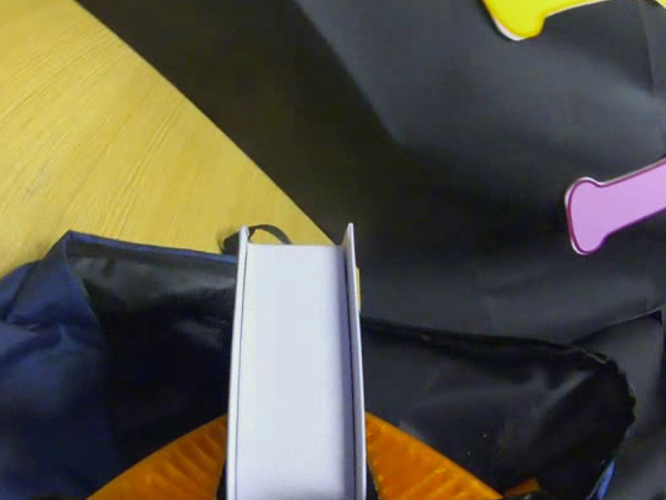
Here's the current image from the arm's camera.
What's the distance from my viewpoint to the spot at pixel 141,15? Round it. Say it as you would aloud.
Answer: twenty-eight centimetres
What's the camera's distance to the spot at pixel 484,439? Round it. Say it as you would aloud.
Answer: seventeen centimetres
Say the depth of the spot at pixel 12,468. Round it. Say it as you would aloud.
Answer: eleven centimetres
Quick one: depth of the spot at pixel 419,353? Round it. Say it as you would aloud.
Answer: twenty centimetres
